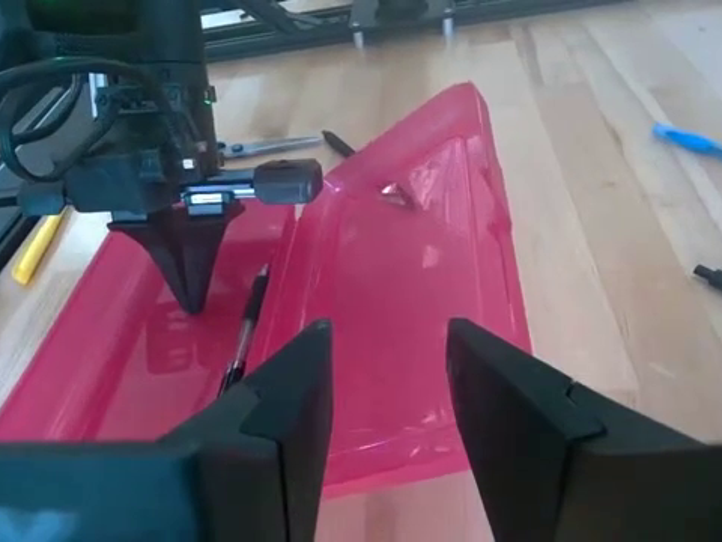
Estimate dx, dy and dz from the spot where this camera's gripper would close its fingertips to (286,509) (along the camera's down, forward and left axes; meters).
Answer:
(0.013, -0.046, 0.017)

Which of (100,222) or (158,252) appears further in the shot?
(100,222)

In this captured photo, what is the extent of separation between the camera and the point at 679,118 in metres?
0.400

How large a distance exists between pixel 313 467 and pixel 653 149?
39.7cm

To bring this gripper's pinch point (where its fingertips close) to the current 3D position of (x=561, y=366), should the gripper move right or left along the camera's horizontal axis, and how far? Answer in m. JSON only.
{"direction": "right", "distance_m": 0.101}

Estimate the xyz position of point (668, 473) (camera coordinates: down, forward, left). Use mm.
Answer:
(18, 43, -27)

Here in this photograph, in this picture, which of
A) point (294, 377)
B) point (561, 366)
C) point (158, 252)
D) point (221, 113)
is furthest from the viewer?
point (221, 113)

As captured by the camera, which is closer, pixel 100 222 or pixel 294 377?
pixel 294 377

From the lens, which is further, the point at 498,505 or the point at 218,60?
the point at 218,60

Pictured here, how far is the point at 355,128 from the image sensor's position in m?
0.469

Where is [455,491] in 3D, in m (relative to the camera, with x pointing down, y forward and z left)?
(0.104, 0.229, -0.044)

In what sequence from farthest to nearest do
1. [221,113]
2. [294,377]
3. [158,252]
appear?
[221,113] → [158,252] → [294,377]

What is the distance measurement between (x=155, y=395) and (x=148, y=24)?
0.675 feet

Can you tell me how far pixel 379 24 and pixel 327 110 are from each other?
0.581 feet

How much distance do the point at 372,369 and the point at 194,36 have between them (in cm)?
21.0

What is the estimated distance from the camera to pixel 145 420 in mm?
278

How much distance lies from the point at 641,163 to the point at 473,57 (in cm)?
23.8

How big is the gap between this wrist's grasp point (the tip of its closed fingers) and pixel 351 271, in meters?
0.221

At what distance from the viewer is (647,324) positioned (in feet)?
0.900

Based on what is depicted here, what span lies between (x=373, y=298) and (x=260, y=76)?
0.399 m

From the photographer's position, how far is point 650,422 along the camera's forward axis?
2.49 inches

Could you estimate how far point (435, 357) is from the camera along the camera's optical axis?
27.9 cm

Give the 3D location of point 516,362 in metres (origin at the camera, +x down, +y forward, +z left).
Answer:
(0.015, 0.083, -0.026)

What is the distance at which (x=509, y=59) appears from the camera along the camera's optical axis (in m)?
0.513

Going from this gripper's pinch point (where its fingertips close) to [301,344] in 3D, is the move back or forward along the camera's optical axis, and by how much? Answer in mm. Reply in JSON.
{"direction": "back", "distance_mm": 19}

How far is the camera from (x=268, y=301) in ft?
1.049

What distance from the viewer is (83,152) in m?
0.225
